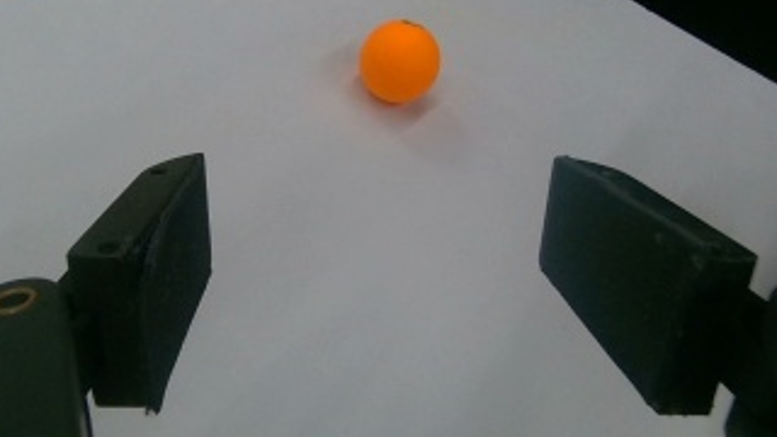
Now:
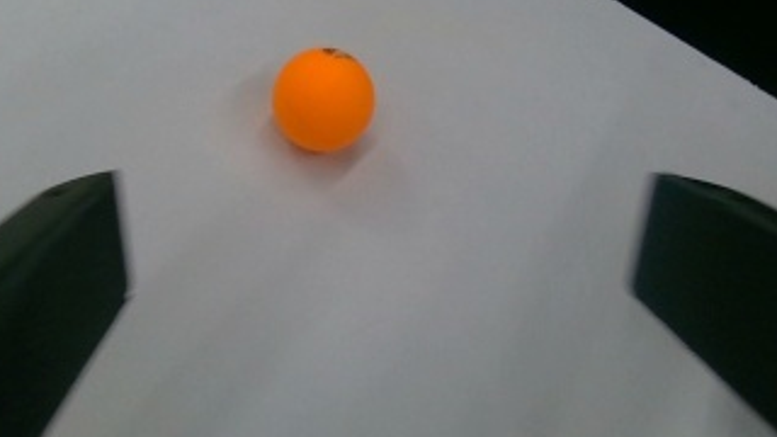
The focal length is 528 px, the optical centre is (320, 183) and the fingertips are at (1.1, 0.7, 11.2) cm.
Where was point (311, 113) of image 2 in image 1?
[390, 67]
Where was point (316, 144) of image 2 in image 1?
[393, 95]
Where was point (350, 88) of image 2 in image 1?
[422, 50]
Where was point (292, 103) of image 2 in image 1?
[376, 59]
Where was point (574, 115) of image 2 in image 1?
[610, 97]
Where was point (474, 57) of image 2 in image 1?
[524, 46]
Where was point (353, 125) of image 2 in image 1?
[423, 79]
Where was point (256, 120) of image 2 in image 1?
[344, 78]
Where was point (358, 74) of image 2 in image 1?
[428, 40]
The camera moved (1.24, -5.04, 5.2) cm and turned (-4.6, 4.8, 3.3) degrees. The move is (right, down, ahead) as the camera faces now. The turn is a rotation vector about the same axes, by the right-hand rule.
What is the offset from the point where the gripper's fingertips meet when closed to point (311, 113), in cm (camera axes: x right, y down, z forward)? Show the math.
In image 1: (390, 67)
Lens distortion: small
Without the rotation = (390, 67) rotated by (4.6, -4.8, -3.3) degrees = (338, 20)
Shift in y = 20 - 113 = -93 px
Pixels from centre = 20 - 183 = -163 px
Depth = (focal length * move down - pixels from centre * move ahead) / shift = (528 * (-5.04) - (-163) * 5.2) / (-93) = (-2661.12 - (-847.6)) / (-93) = -1813.52 / (-93) = 19.5 cm
Right of the camera = (x - centre x) * depth / focal length = (311 - 320) * 19.5 / 528 = -0.3 cm
Down from the camera = (y - centre y) * depth / focal length = (113 - 183) * 19.5 / 528 = -2.6 cm
From the fingertips = (right, down, depth) - fingertips = (-0.3, -2.6, 19.5) - (1.1, 0.7, 11.2) = (-1.4, -3.3, 8.3) cm
Is that point where the fingertips would close? no
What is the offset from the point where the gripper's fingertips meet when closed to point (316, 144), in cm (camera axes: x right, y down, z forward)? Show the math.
In image 1: (393, 95)
Lens distortion: small
Without the rotation = (393, 95) rotated by (4.6, -4.8, -3.3) degrees = (343, 49)
Shift in y = 49 - 144 = -95 px
Pixels from centre = 49 - 183 = -134 px
Depth = (focal length * move down - pixels from centre * move ahead) / shift = (528 * (-5.04) - (-134) * 5.2) / (-95) = (-2661.12 - (-696.8)) / (-95) = -1964.32 / (-95) = 20.7 cm
Right of the camera = (x - centre x) * depth / focal length = (316 - 320) * 20.7 / 528 = -0.2 cm
Down from the camera = (y - centre y) * depth / focal length = (144 - 183) * 20.7 / 528 = -1.5 cm
From the fingertips = (right, down, depth) - fingertips = (-0.2, -1.5, 20.7) - (1.1, 0.7, 11.2) = (-1.3, -2.2, 9.5) cm
Is that point where the fingertips would close? no
